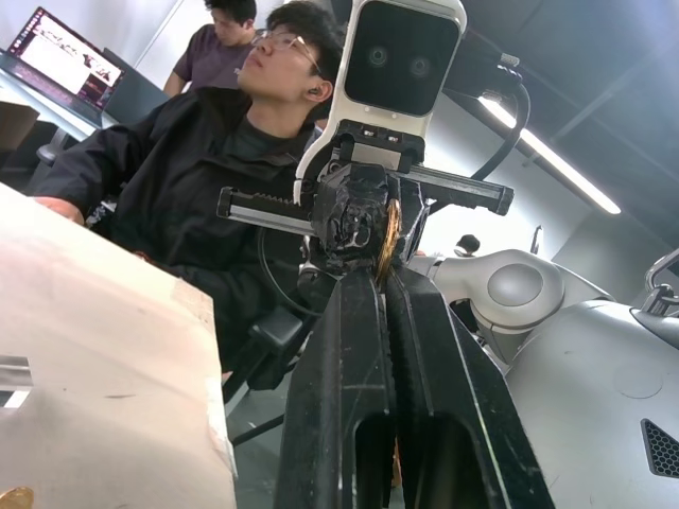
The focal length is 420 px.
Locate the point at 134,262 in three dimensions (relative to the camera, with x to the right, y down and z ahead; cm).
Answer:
(-28.9, 1.8, 58.1)

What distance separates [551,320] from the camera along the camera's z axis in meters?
0.269

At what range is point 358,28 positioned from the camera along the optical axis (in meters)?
0.153

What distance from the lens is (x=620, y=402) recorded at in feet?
0.672

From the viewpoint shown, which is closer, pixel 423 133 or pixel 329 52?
pixel 423 133

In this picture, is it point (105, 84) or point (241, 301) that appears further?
point (105, 84)

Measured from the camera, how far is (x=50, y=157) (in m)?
0.919

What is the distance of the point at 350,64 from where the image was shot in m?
0.160

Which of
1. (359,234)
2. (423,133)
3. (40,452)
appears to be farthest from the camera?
(40,452)

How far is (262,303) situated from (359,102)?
0.774m

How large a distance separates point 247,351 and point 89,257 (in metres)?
0.496

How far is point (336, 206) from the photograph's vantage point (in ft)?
0.349

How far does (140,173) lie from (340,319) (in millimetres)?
930

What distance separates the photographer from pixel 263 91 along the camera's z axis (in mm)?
858

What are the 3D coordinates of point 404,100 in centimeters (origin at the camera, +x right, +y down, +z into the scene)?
(2.4, -5.8, 16.2)

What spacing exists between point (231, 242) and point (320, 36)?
45.1 centimetres

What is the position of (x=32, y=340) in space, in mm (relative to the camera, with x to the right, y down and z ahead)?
(-242, 72, 323)

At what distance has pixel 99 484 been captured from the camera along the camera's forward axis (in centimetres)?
25.6

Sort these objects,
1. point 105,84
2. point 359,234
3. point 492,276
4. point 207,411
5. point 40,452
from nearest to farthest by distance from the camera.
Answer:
point 359,234
point 40,452
point 492,276
point 207,411
point 105,84

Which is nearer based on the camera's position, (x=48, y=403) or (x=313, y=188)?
(x=313, y=188)

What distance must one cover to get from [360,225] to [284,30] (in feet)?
2.843

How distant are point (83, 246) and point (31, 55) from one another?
1.243 m

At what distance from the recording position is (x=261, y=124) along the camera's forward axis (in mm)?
880
